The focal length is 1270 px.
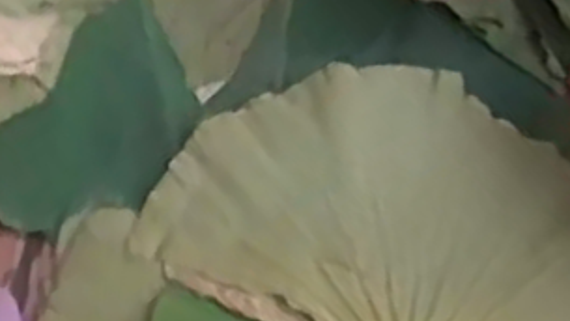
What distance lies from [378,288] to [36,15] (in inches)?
13.27

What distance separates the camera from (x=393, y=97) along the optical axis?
108.9cm

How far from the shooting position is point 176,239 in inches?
40.10

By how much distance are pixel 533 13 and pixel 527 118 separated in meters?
0.101

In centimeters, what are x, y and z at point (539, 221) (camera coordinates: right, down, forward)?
(20.7, 5.0, 107.2)

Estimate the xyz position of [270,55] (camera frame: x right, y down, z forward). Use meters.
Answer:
(-0.013, -0.092, 1.122)

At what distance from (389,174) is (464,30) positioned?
19.9cm

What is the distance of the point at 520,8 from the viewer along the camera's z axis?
3.981ft

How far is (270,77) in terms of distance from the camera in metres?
1.119

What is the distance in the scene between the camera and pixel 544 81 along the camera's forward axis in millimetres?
1216

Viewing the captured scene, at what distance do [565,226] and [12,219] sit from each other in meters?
0.456

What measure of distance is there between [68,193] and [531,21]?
466 mm

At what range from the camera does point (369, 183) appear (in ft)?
3.397

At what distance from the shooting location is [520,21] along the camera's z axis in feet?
3.982

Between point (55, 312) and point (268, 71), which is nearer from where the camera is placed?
point (55, 312)

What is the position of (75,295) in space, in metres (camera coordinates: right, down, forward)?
(-0.166, 0.108, 1.000)

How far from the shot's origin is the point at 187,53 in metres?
1.228

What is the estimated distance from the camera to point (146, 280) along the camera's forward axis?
1.009 metres

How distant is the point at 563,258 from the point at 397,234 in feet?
0.486

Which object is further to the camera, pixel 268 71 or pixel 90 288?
pixel 268 71
